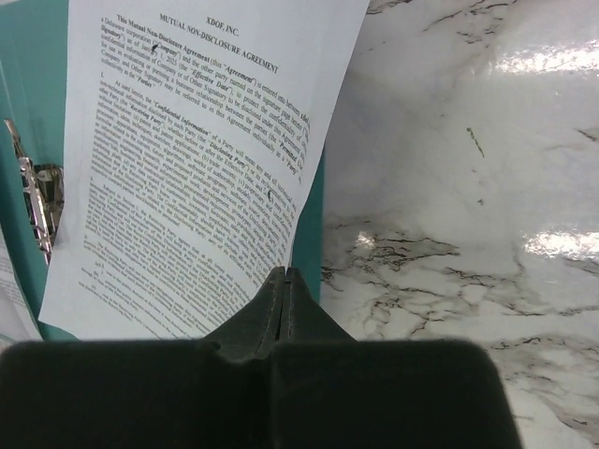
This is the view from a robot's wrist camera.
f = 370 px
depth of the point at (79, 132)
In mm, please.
Close to 246 mm.
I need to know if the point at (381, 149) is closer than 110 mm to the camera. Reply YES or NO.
NO
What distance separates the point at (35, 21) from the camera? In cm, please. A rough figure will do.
Approximately 24 cm.
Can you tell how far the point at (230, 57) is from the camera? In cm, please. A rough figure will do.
18 cm from the camera.
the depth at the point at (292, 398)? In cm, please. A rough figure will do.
It's about 3 cm away.
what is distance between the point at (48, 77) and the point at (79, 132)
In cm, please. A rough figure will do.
I'd say 4 cm.
